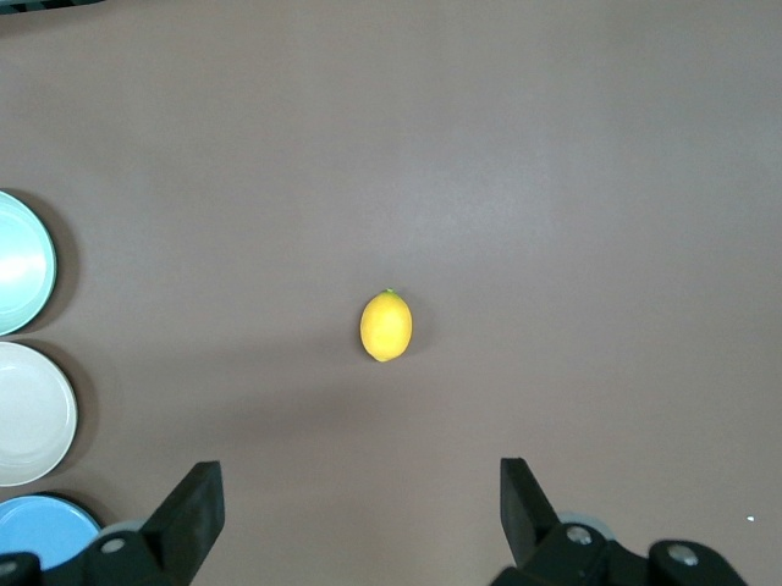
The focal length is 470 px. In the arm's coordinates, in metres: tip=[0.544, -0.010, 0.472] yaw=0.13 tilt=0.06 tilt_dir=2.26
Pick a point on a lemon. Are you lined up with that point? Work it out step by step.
Lemon: pixel (386, 318)
Spot straight below the gripper: (393, 322)
Error right in the image ≈ -0.008 m
Error up in the image ≈ 0.005 m
Image right, in the arm's axes = (cos(yaw), sin(yaw)) = (cos(0.13), sin(0.13)) = (0.992, 0.130)
Image up, in the arm's axes = (-sin(yaw), cos(yaw)) = (-0.130, 0.992)
Move = error right * image right + error up * image up = -0.008 * (0.992, 0.130) + 0.005 * (-0.130, 0.992) = (-0.009, 0.004) m
New position = tip + move = (0.544, -0.010) + (-0.009, 0.004) = (0.535, -0.006) m
Distance to move = sqrt((-0.009)^2 + 0.004^2) = 0.010 m
Lined up (within 0.02 m)? 0.010 < 0.02, so yes
